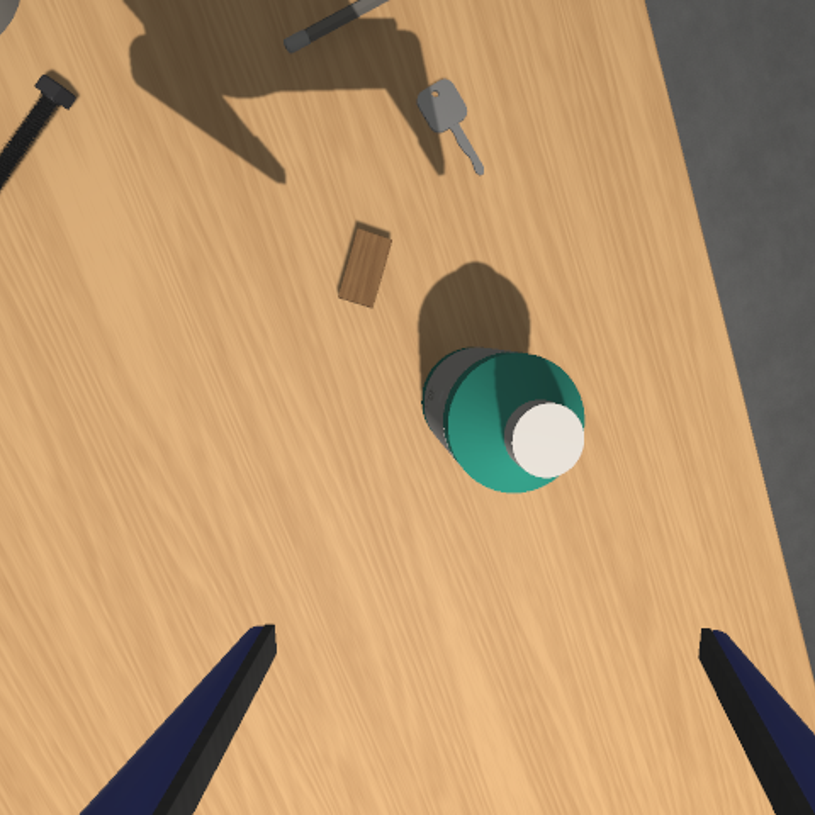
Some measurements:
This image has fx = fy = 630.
sideways alignment to the block at 365,269 (centimetres; use signs: + is left) = 7.1
forward reach from the jaw tips to the key at 447,116 (centimetres) = 30.5
the bottle at 505,416 horizontal offset from tool tip (centimetres; use signs: + is left) = -0.6
viewer distance to the spot at pixel 291,99 (centimetres) = 35.0
up/down move to align with the bolt at 24,136 (tool frame) (centimetres; count up as positive) = 11.6
